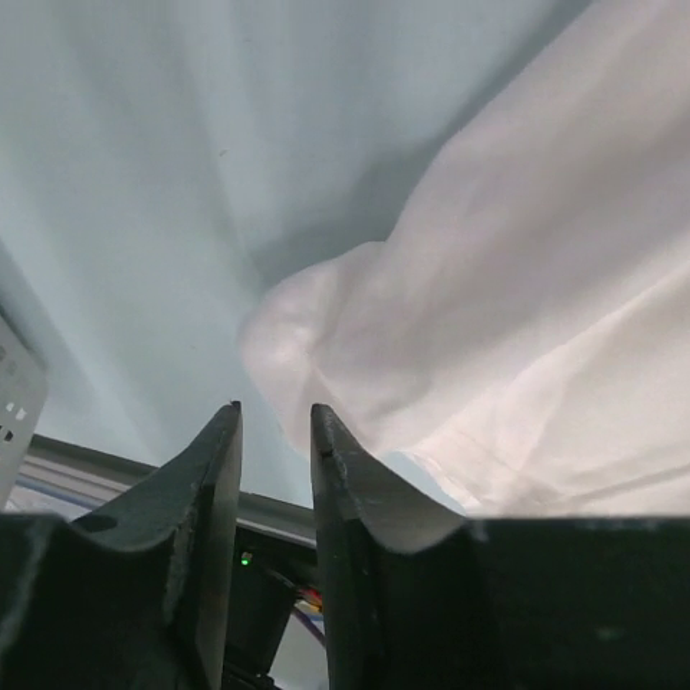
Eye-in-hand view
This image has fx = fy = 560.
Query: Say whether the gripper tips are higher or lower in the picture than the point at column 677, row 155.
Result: lower
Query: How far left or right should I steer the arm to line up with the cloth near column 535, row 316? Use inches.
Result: right by 2.6 inches
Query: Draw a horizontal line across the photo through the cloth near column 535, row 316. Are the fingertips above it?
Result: no
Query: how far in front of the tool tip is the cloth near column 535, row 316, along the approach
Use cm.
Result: 1.4 centimetres
